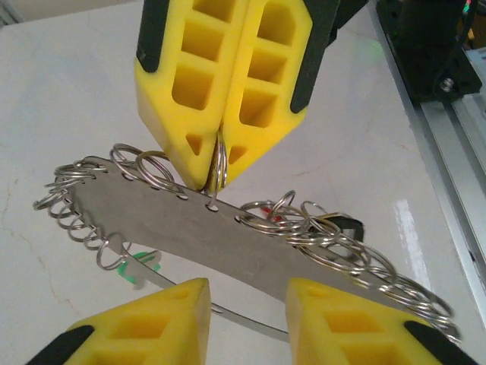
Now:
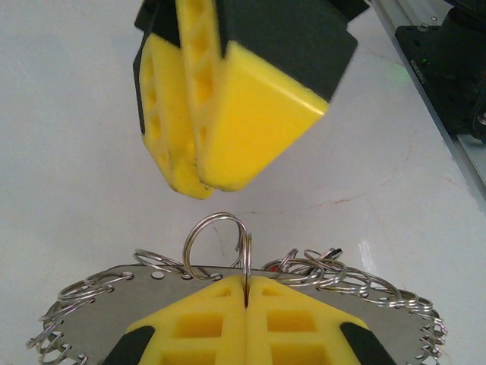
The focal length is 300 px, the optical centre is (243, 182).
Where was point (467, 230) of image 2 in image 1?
[411, 189]
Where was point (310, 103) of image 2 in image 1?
moved
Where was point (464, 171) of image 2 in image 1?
[419, 137]
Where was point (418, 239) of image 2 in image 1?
[365, 200]
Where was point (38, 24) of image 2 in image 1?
[68, 50]
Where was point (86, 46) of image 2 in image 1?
[104, 63]
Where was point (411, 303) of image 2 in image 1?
moved
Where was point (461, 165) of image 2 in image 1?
[417, 132]
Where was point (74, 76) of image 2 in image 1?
[96, 91]
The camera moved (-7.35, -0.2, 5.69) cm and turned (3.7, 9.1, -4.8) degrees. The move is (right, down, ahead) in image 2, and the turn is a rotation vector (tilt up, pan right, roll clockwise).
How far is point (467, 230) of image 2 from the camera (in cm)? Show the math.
Same point in image 1: (411, 189)
Lens distortion: small
Without the rotation = (411, 189) rotated by (-3.7, -9.1, 4.8) degrees = (352, 218)
Parallax in x = 352 − 467 = -115 px
Pixels from centre = 352 − 243 = 109 px
Depth = (focal length × move right − pixels from centre × move ahead) / parallax = (300 × (-7.35) − 109 × 5.69) / (-115) = (-2205 − 620.21) / (-115) = -2825.21 / (-115) = 24.6 cm
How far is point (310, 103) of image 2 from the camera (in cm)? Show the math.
Same point in image 1: it moved, so can't triangulate
Depth by eye ≈ 8.3 cm
